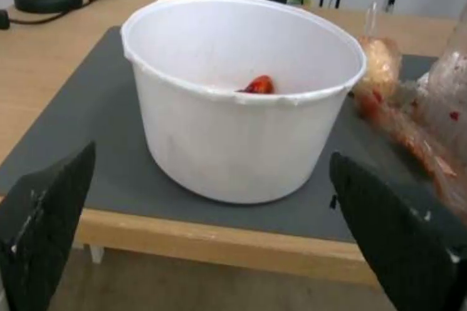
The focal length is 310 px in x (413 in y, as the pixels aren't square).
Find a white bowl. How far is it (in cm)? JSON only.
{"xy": [239, 148], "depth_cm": 25.2}
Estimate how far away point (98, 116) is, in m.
0.382
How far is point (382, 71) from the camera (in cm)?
41.7
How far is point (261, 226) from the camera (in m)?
0.277
